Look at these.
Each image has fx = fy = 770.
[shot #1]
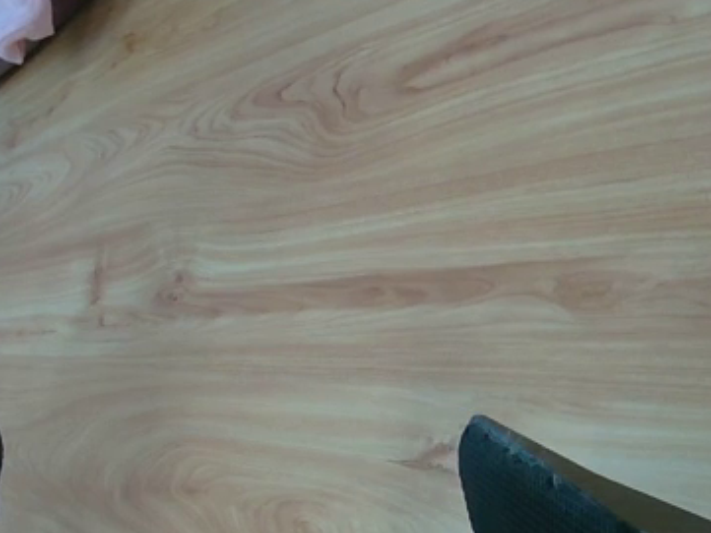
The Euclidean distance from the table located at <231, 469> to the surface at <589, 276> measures 173 mm.
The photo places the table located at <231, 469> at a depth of 332 mm.
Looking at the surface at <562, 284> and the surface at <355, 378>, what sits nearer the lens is the surface at <562, 284>.
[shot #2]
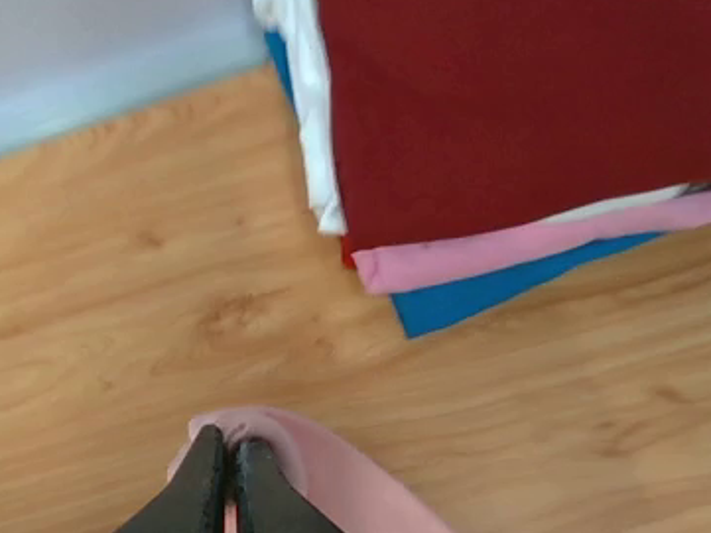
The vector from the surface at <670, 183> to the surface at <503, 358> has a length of 125 mm.
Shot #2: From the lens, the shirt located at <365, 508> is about 414 mm away.
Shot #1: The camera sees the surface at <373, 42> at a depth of 360 mm.
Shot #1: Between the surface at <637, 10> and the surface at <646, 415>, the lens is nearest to the surface at <646, 415>.
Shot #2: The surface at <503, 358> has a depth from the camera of 443 mm.
